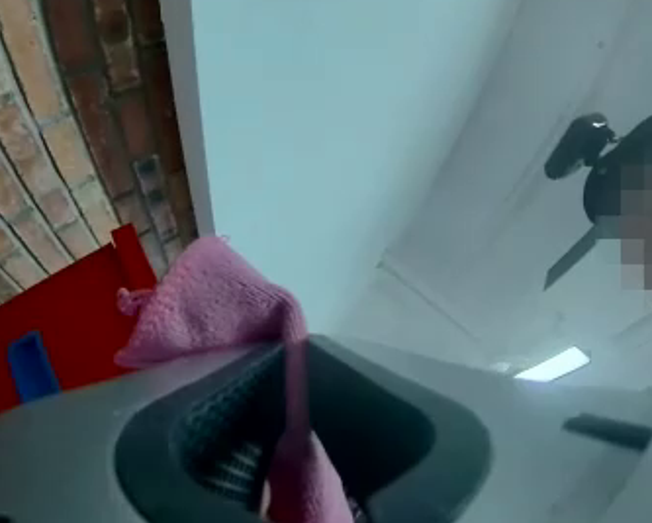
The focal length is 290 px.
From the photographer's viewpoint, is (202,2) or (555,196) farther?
(555,196)

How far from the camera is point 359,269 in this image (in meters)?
2.002

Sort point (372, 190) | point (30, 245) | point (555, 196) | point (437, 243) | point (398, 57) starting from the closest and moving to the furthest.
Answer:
point (30, 245) → point (398, 57) → point (372, 190) → point (555, 196) → point (437, 243)

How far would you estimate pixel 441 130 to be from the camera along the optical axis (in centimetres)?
131.1

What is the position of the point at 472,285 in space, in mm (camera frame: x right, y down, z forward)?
(1278, 238, 2516)

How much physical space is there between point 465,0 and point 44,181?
112.1cm

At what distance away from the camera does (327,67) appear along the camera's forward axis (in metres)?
0.424

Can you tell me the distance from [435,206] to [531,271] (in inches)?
35.21

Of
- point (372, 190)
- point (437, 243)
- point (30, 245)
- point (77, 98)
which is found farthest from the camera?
point (437, 243)

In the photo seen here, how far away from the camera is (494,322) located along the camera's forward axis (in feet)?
8.497

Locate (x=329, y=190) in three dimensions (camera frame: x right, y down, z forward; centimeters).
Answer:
(1.2, -19.1, 78.6)

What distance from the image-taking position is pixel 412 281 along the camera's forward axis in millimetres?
2452

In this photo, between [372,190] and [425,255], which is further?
[425,255]

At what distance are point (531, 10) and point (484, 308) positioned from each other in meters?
2.304

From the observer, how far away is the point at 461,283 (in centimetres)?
258.6

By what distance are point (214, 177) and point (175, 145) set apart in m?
0.146

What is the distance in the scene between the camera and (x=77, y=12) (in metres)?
0.197

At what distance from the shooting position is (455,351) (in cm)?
272.4

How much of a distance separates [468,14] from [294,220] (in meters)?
0.873

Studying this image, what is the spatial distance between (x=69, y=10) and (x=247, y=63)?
24.6cm

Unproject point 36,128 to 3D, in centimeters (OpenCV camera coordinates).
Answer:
(-39.7, -16.1, 26.0)

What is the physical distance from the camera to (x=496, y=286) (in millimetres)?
2376

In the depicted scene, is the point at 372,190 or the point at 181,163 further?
the point at 372,190
